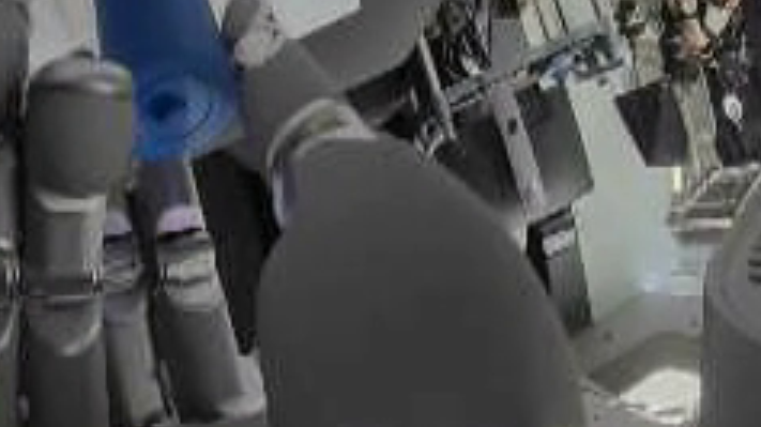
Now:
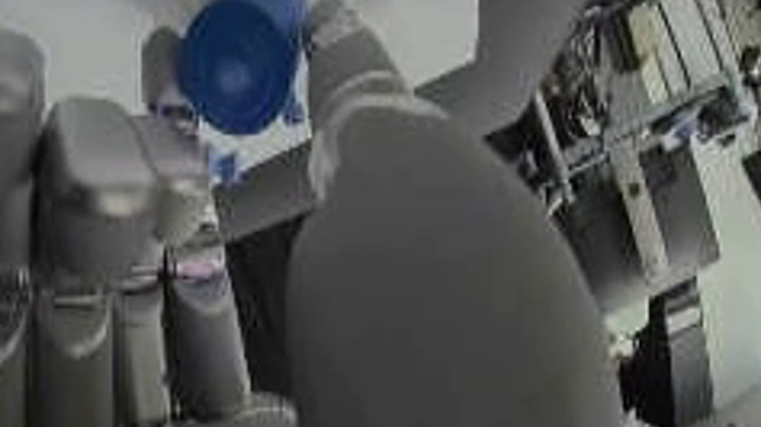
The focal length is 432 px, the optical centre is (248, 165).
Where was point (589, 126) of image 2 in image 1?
[469, 67]
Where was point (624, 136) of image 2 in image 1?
[503, 76]
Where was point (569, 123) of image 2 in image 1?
[451, 64]
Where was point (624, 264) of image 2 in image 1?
[502, 195]
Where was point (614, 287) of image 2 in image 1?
[496, 218]
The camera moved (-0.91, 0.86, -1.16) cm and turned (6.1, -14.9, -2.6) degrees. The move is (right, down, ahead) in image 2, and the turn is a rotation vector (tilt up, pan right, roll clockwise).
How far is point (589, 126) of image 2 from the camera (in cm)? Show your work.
In image 1: (469, 67)
Lens distortion: too large to triangulate
Depth ≈ 151.8 cm
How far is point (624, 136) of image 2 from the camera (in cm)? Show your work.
In image 1: (503, 76)
Lens distortion: too large to triangulate
Depth ≈ 95.8 cm
